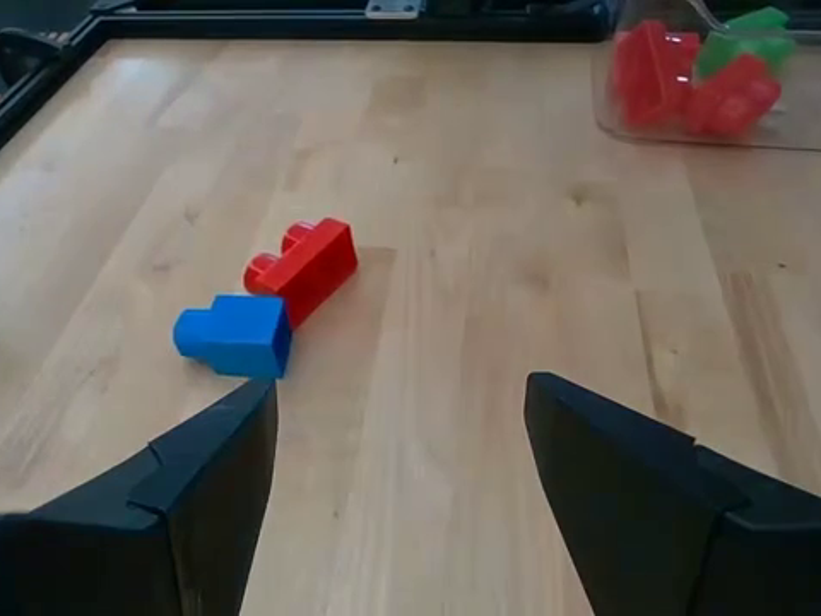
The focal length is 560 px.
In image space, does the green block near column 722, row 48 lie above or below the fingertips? The green block near column 722, row 48 appears above the fingertips in the photo.
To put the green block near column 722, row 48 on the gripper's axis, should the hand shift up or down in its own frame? In the gripper frame, the vertical direction toward the green block near column 722, row 48 is up.
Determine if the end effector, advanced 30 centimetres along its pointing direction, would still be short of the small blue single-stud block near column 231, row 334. Nope.
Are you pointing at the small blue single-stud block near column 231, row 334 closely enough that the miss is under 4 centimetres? Nope.
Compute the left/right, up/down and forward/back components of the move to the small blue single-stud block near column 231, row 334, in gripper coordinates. It's 7.0 centimetres left, 5.0 centimetres down and 16.3 centimetres forward.
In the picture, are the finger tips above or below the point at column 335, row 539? The finger tips appear above the point at column 335, row 539 in the picture.
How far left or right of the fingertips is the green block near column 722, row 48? Close to 22.7 centimetres right.
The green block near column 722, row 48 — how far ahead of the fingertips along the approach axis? 29.0 centimetres or so.
